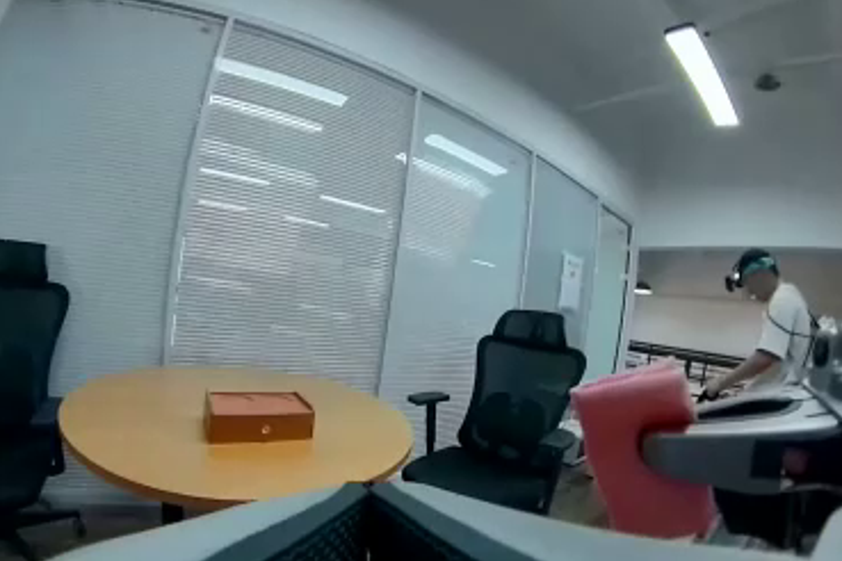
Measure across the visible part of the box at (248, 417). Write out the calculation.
Real size ≈ 25.1 cm
Edge pixels: (206, 417), (313, 417)
Size in pixels = 313 - 206 = 107 px
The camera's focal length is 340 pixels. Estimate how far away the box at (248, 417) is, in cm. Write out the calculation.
Depth = focal length · real size / size in pixels = 340 · 25.1 / 107 = 79.8 cm
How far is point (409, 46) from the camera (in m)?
1.891
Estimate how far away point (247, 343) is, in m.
1.599
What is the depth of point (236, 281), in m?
1.550
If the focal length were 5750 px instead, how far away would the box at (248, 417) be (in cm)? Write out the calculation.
Depth = focal length · real size / size in pixels = 5750 · 25.1 / 107 = 1348.8 cm
